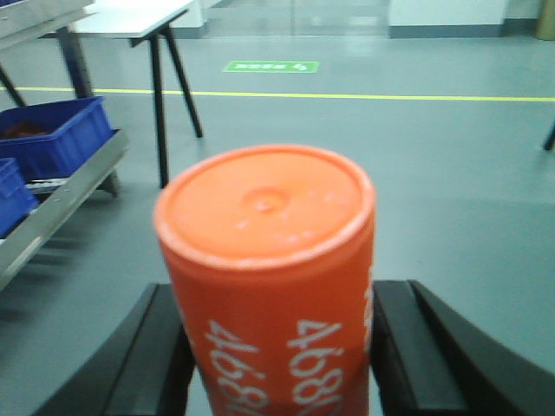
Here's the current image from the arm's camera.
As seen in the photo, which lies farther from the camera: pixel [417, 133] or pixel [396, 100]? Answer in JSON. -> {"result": "pixel [396, 100]"}
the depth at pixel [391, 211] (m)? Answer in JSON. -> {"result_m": 1.79}
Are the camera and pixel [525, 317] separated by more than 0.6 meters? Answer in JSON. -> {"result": true}
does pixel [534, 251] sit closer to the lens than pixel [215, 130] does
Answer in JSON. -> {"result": true}
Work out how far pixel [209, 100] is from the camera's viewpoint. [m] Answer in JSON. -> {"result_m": 2.97}
